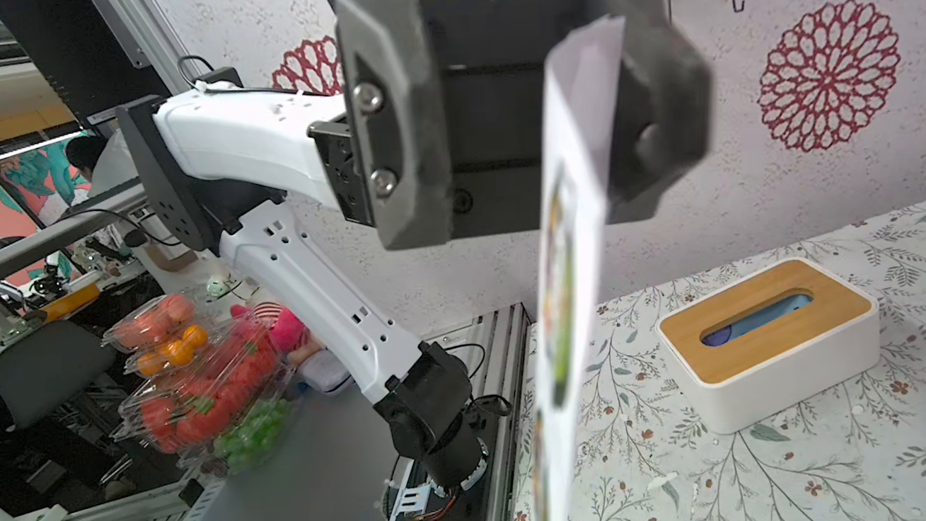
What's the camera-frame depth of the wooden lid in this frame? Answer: Approx. 44.9 cm.
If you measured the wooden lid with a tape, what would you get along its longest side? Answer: Approx. 17.0 cm.
